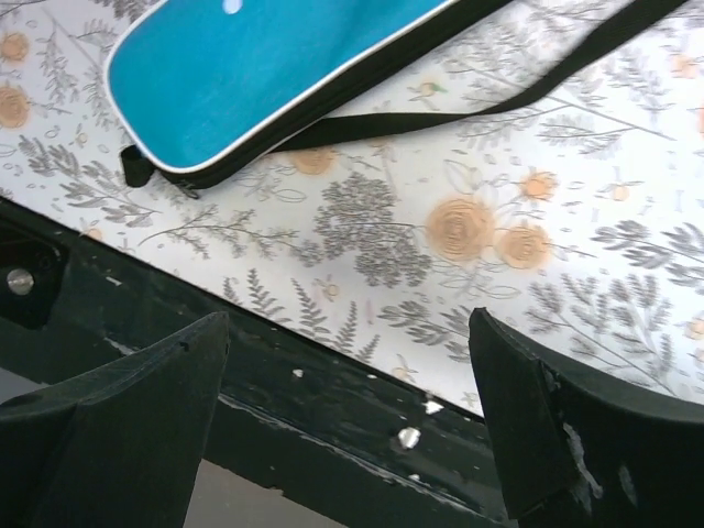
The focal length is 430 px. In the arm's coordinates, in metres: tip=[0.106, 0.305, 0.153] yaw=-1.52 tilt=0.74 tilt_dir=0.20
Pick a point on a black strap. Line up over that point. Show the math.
Black strap: pixel (363, 131)
Going straight down, the gripper lands at: (378, 267)
Gap right in the image ≈ -0.011 m
Gap up in the image ≈ 0.086 m
Image right, in the arm's axes = (cos(yaw), sin(yaw)) = (cos(-1.52), sin(-1.52)) = (0.051, -0.999)
Image up, in the arm's axes = (-sin(yaw), cos(yaw)) = (0.999, 0.051)
Move = gap right × image right + gap up × image up = -0.011 × (0.051, -0.999) + 0.086 × (0.999, 0.051) = (0.085, 0.015) m
New position = tip + move = (0.106, 0.305) + (0.085, 0.015) = (0.191, 0.320) m
Distance to move = √(0.085² + 0.015²) = 0.086 m
Already lined up (within 0.02 m)? 0.086 ≥ 0.02, so no
